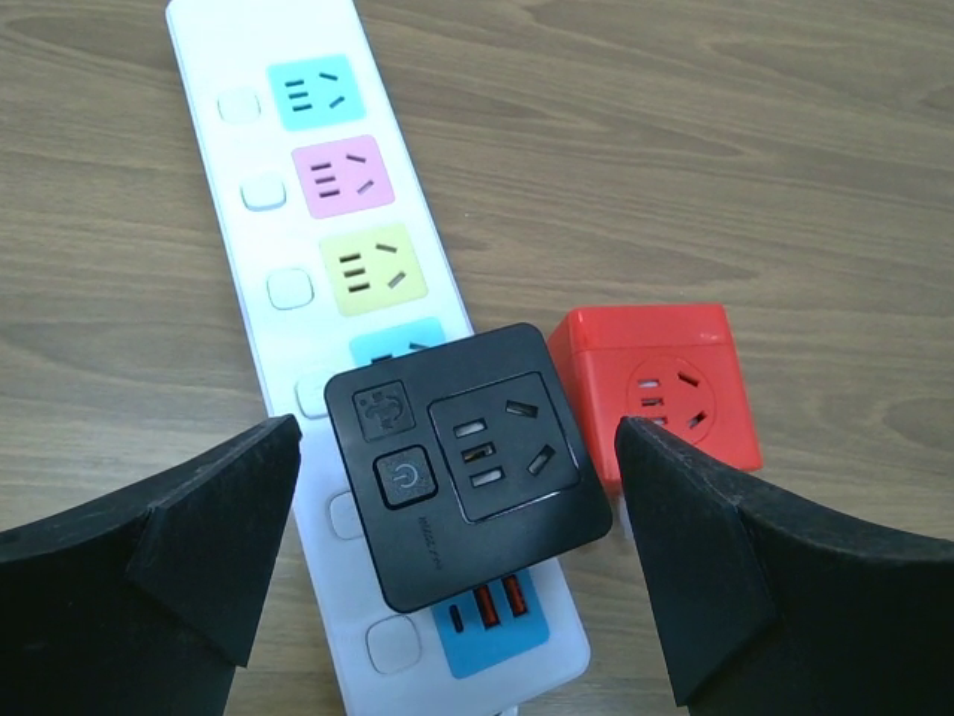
### Held up as a printed transparency and seen from its reverse side, which side of the red cube plug would the black cube adapter be on, right or left?
right

### Starting at the black cube adapter in the picture, which direction, left or right, leads horizontally to the red cube plug?
right

### Picture a shutter sliding up over the image from the bottom. Which gets covered first: the black cube adapter or the red cube plug?
the black cube adapter

